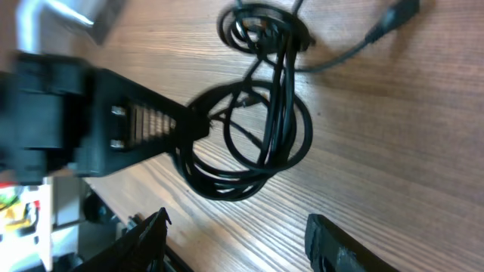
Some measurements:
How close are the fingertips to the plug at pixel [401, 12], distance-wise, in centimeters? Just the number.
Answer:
21.9
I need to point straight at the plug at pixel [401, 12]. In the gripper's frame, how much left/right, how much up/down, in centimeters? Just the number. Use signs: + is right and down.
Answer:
[13.3, -8.1]
